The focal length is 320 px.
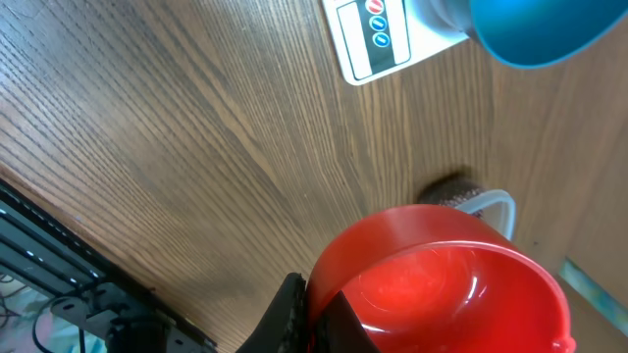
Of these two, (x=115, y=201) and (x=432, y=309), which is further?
(x=115, y=201)

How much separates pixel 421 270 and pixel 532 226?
651 mm

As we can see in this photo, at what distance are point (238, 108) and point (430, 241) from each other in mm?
251

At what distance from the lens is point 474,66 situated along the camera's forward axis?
0.347 metres

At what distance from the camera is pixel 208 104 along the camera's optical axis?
28.1 cm

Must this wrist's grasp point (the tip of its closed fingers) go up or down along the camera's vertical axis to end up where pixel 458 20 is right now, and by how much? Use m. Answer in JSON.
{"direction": "up", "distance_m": 0.144}

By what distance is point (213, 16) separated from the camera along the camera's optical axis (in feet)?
0.796

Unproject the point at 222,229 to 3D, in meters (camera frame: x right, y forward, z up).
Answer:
(-0.108, 0.372, -0.062)

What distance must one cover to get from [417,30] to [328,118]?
0.114m

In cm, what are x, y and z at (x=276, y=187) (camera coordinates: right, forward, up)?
(-4.4, 36.0, -1.2)

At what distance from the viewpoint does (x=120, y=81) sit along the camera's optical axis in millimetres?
249

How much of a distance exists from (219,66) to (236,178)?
0.119m

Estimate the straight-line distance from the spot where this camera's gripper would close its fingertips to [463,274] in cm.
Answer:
5.0

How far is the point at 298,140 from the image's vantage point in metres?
0.333

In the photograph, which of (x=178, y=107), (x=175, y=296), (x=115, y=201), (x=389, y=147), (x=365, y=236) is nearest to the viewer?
(x=365, y=236)

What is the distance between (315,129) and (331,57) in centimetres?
7.4

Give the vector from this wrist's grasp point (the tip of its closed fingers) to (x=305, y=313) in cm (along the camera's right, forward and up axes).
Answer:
(-0.1, -1.8, 0.1)

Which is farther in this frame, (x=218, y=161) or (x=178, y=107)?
(x=218, y=161)

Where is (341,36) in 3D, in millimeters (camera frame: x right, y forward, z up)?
(23, 268, 119)

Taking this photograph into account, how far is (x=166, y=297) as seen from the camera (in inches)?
16.07

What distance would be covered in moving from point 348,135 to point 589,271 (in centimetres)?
73.5

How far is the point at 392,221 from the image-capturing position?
0.085 m

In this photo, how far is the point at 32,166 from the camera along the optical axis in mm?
265

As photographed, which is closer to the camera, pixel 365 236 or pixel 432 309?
pixel 365 236

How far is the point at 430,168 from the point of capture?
0.423 meters

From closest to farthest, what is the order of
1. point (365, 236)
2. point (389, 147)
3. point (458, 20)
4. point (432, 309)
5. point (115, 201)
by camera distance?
point (365, 236) < point (432, 309) < point (458, 20) < point (115, 201) < point (389, 147)

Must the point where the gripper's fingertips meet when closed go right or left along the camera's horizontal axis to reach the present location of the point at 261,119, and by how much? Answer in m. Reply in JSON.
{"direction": "left", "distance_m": 0.050}
